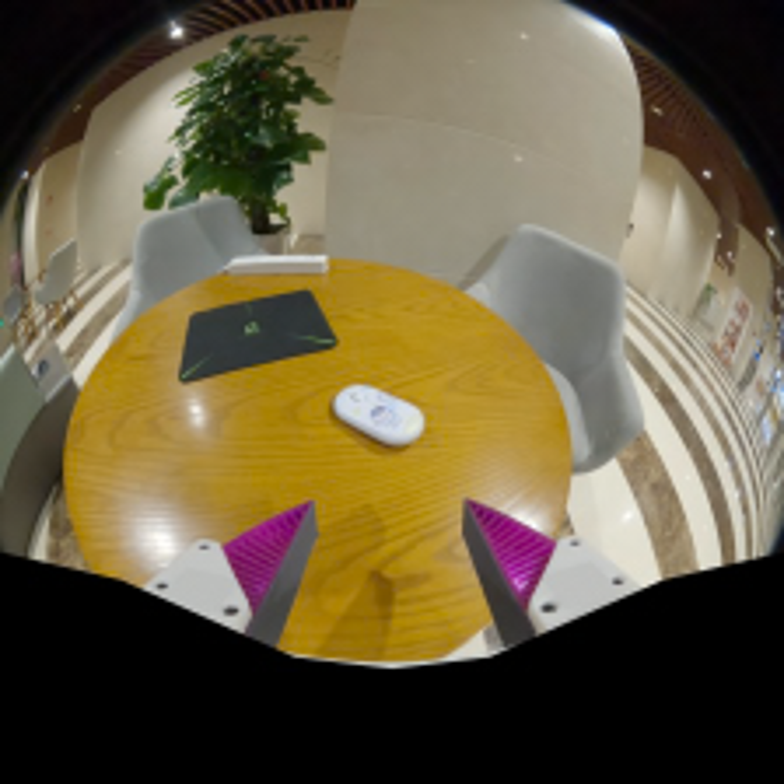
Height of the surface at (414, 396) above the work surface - 0 mm
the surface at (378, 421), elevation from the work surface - 23 mm
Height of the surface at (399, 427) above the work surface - 25 mm
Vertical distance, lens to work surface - 270 mm
